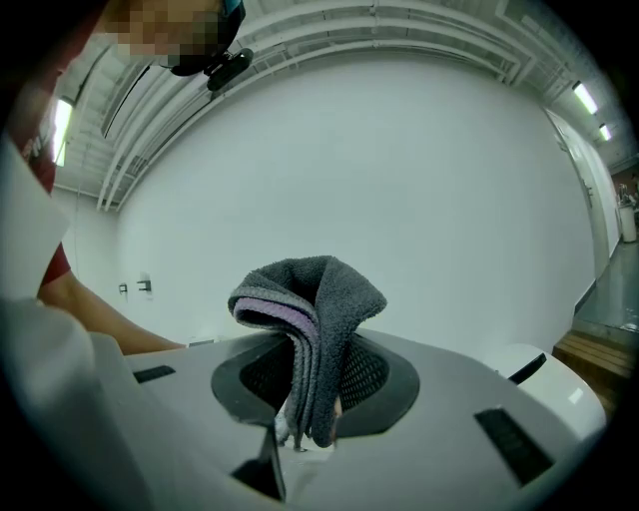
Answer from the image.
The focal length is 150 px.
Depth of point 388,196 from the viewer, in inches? About 22.1 inches.
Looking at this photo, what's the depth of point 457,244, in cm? It's about 48.2 centimetres away.
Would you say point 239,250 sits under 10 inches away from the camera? no
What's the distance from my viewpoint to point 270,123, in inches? Depth: 28.9 inches.
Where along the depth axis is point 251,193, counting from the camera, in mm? About 705 millimetres from the camera.
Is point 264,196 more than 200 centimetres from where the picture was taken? no
